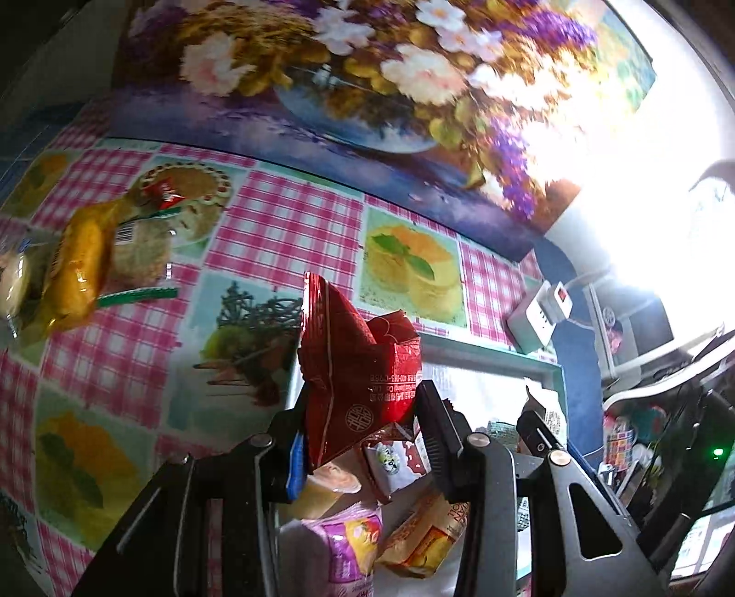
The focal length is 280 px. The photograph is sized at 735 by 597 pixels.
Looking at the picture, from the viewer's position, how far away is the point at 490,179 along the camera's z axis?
0.27 metres

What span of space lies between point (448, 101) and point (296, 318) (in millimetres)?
248

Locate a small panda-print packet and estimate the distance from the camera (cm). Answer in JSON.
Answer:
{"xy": [391, 464], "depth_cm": 16.2}

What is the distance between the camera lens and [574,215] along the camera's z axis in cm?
40.4

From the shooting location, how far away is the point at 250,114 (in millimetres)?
212

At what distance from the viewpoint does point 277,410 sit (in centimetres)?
17.7

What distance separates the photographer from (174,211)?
0.588 feet

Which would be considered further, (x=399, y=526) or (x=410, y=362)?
(x=399, y=526)

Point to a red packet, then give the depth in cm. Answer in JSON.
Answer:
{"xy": [359, 363], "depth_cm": 9.1}

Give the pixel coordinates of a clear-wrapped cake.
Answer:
[138, 248]

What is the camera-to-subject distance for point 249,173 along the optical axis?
24.2cm

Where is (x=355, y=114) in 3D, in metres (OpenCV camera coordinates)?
(-0.011, -0.194, 0.222)

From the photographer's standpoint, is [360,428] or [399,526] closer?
[360,428]

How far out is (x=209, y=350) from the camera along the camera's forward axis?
6.79 inches

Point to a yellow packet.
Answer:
(78, 271)

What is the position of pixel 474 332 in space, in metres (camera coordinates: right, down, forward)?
(0.111, 0.017, 0.275)

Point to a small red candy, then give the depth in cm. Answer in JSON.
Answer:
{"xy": [166, 195], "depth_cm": 18.0}

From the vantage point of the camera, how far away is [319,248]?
0.24m

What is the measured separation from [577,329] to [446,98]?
1.352 feet

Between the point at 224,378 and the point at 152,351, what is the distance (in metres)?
0.06

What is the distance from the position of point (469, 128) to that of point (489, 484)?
0.30m

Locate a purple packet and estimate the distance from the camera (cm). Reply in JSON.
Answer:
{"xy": [349, 542], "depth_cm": 12.2}

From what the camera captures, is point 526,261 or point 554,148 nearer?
point 554,148
